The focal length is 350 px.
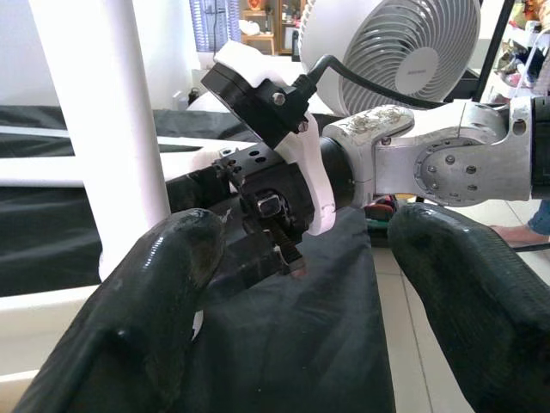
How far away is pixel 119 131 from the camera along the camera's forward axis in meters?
0.18

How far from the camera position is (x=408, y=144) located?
0.21 m

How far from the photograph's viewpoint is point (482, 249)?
69 millimetres

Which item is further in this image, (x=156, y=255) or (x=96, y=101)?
(x=96, y=101)

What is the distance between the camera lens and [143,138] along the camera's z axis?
189 millimetres

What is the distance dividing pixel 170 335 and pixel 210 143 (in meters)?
0.48

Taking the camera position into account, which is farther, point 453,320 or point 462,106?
point 462,106

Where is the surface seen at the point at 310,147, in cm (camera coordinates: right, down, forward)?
(1.6, -3.2, 19.6)

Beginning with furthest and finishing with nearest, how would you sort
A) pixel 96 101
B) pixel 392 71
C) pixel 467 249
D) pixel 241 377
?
pixel 392 71, pixel 241 377, pixel 96 101, pixel 467 249

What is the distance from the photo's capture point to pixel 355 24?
0.50m

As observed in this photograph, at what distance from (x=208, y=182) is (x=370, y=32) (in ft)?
1.28

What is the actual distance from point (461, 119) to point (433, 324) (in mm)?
158

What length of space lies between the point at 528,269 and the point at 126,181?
186 mm

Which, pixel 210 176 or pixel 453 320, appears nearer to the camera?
pixel 453 320

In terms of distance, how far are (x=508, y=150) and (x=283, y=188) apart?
0.419ft

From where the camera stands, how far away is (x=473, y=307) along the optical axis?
0.223 feet

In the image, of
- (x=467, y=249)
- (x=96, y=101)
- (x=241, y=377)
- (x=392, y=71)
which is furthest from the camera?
(x=392, y=71)

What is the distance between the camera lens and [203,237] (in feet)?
0.29

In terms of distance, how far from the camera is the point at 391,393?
223mm

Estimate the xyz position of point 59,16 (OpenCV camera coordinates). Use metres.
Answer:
(-0.102, -0.086, 0.158)

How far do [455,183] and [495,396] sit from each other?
17.1 cm

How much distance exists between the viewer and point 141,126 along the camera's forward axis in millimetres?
186

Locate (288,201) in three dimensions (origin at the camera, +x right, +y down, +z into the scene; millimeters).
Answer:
(4, -1, 201)
